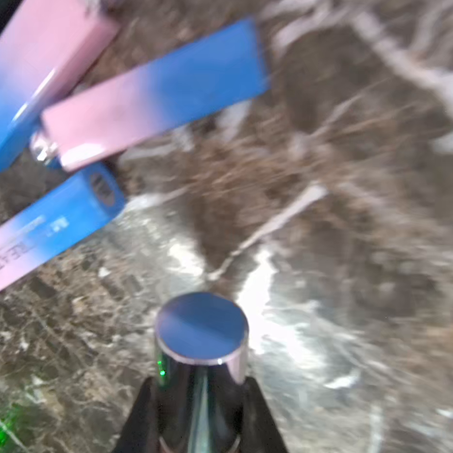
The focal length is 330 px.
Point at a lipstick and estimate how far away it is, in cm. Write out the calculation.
Location: (81, 206)
Edges: (19, 213), (48, 259)
Size in pixels = sqrt((48 - 19)**2 + (259 - 213)**2) = 54 px
Real size ~ 1.9 cm
Distance = focal length * real size / size in pixels = 330 * 1.9 / 54 = 11.6 cm
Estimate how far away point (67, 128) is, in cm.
10.3
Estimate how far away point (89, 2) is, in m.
0.093
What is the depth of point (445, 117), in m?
0.106
